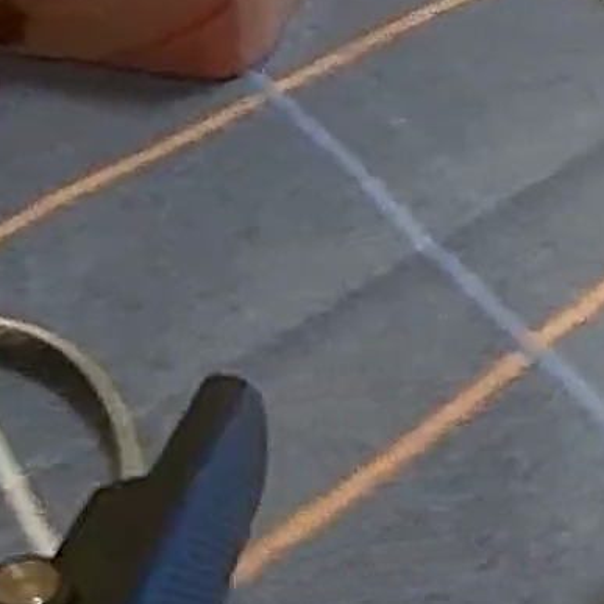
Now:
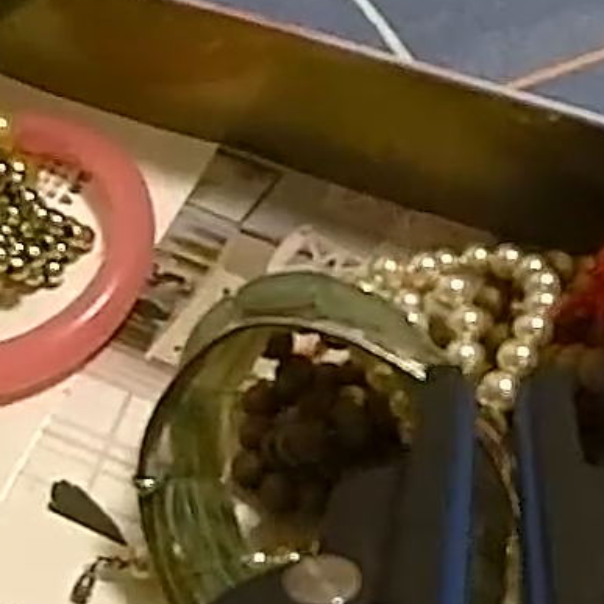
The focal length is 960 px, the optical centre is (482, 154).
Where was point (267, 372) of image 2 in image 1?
out of view
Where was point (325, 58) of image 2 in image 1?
out of view
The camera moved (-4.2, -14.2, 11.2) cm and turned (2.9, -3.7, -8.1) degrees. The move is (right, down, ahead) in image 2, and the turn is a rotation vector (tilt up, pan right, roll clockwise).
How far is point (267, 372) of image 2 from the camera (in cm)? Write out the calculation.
Same point in image 1: out of view, so can't triangulate
Depth: about 17.2 cm
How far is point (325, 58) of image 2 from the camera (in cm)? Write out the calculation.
Same point in image 1: out of view, so can't triangulate
Depth: about 20.2 cm
